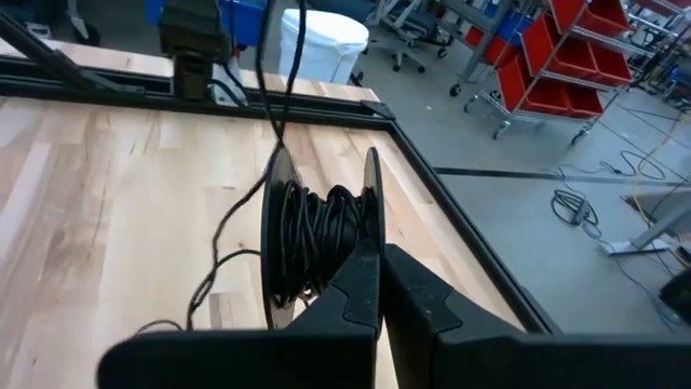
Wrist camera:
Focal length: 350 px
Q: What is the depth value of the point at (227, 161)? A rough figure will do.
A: 485 millimetres
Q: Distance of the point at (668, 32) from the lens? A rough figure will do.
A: 3080 millimetres
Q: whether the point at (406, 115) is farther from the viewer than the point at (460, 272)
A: yes
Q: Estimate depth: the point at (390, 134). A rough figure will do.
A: 691 millimetres
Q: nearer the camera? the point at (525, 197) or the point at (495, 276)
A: the point at (495, 276)
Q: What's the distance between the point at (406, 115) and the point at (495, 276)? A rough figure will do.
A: 2326 millimetres
